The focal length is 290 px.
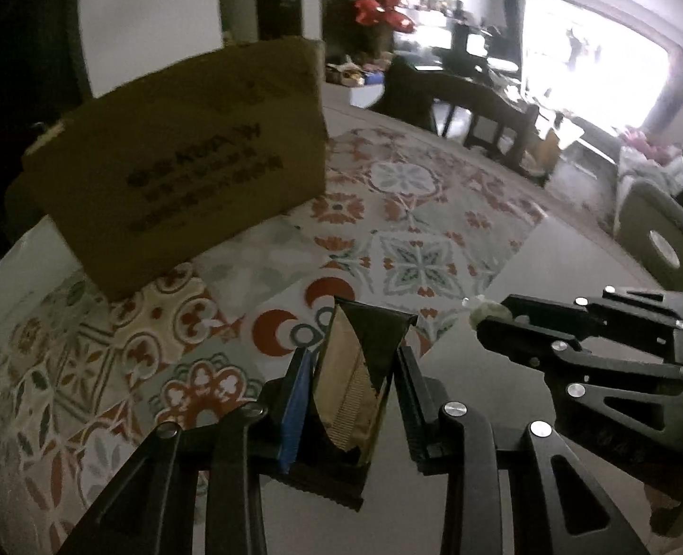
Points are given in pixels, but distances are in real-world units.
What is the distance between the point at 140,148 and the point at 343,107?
0.422 meters

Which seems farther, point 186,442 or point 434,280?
point 434,280

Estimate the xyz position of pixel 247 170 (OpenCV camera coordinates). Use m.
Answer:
(-0.072, -0.082, 0.205)

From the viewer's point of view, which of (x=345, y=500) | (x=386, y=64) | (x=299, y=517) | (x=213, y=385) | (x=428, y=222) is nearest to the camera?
(x=345, y=500)

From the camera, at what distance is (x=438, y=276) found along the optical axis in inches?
8.13

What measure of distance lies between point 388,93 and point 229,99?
53.4 cm

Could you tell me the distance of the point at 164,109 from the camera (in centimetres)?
13.2

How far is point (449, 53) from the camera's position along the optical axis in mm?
2545

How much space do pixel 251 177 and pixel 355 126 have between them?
0.255 m

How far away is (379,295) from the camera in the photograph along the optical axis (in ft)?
0.646

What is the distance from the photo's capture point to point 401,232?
238mm

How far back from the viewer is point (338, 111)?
0.453 meters

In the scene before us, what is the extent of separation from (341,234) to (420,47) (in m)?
3.257

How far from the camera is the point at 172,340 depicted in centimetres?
17.4

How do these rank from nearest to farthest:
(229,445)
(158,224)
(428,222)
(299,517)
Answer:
(229,445) < (299,517) < (158,224) < (428,222)

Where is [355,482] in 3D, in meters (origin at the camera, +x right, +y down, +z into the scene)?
(0.004, 0.073, 0.085)

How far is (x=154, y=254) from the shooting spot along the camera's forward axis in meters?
0.194

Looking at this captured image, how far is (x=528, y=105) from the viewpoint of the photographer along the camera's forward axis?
0.369 m

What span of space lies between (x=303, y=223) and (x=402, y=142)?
0.688 feet

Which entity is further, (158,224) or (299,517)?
(158,224)

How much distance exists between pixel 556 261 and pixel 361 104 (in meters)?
2.248

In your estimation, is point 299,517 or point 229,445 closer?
point 229,445

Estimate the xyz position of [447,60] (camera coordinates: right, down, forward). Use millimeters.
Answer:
(1240, -2636, 2626)
